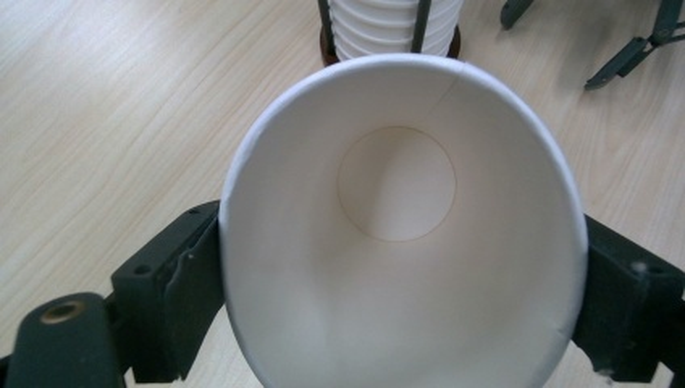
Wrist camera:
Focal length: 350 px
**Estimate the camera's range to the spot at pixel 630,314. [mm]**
Roughly 62 millimeters.

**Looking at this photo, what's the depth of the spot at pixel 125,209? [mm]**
Roughly 236 millimeters.

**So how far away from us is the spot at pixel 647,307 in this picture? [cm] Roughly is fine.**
Roughly 6 centimeters.

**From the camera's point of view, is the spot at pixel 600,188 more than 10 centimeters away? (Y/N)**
Y.

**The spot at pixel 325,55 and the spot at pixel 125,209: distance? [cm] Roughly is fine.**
Roughly 18 centimeters.

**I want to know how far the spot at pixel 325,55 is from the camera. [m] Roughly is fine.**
Roughly 0.26 meters.

